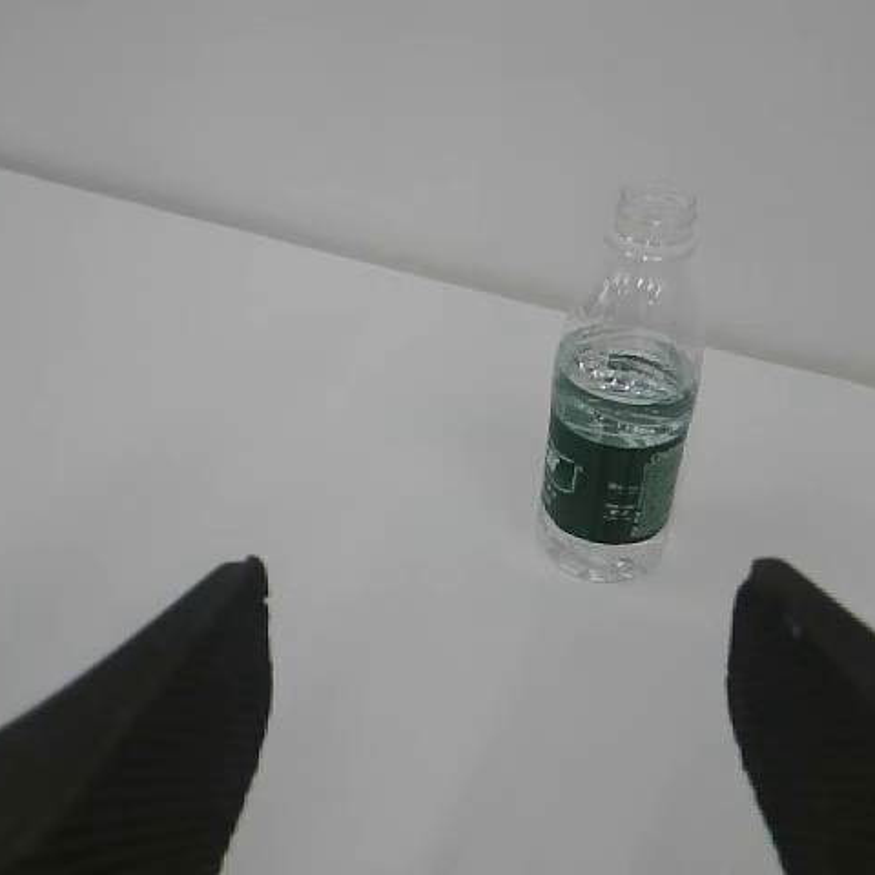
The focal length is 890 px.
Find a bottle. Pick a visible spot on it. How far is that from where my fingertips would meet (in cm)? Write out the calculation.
Where the fingertips would meet: at (496, 593), depth ≈ 12.1 cm
Bottle: at (629, 350), depth ≈ 34.8 cm
Forward = object depth − fingertip depth = 34.8 − 12.1 = 22.7 cm
Right of the fingertips ≈ 5.0 cm
Down from the fingertips ≈ -4.7 cm
Distance = √(forward² + right² + down²) = √(22.7² + 5.0² + (-4.7)²) = 23.7 cm
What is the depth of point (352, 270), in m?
0.630
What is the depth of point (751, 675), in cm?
11.0
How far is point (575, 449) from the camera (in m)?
0.367
